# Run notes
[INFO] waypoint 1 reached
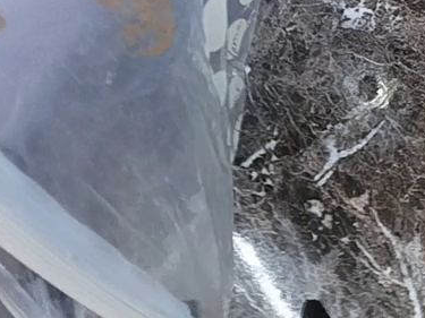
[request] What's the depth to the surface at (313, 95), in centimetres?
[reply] Approximately 30.3 centimetres
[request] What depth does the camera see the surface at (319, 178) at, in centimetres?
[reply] Approximately 29.0 centimetres
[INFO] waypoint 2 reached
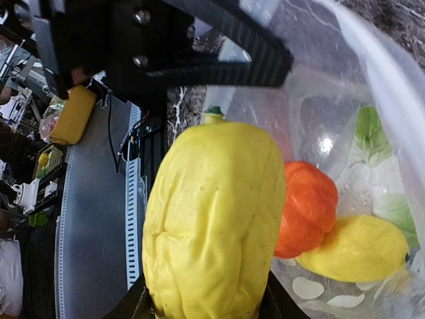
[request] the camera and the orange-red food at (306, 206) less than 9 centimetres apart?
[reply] No
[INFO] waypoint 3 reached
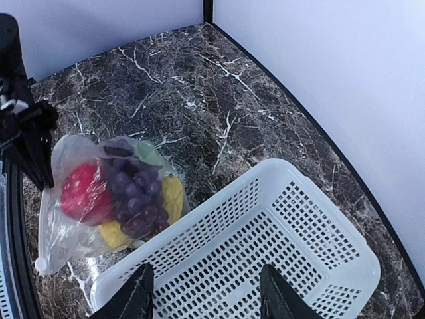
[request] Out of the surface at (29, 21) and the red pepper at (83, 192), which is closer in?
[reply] The red pepper at (83, 192)
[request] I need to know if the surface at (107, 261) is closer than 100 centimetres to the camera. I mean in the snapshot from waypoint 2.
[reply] Yes
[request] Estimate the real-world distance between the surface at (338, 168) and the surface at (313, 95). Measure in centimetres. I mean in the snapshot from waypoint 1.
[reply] Approximately 6.5 centimetres
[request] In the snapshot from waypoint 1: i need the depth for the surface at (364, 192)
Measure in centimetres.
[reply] Approximately 26.5 centimetres
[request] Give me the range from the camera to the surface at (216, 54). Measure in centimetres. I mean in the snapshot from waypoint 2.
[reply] Approximately 10.3 centimetres
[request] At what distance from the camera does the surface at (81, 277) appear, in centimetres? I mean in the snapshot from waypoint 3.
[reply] Approximately 33.2 centimetres
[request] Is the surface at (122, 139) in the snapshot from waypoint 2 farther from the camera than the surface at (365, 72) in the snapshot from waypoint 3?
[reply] Yes
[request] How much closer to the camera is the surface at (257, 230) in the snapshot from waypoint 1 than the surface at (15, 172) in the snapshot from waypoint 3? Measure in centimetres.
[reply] 11.9 centimetres
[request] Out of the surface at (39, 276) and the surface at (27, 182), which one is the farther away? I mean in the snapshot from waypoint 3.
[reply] The surface at (27, 182)
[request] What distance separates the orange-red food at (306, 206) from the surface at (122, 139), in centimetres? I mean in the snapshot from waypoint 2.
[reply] Approximately 51.8 centimetres
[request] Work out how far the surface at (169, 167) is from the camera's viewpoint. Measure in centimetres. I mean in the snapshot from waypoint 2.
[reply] Approximately 6.7 centimetres
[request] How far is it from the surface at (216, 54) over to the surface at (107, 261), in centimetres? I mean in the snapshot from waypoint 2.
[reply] Approximately 49.8 centimetres
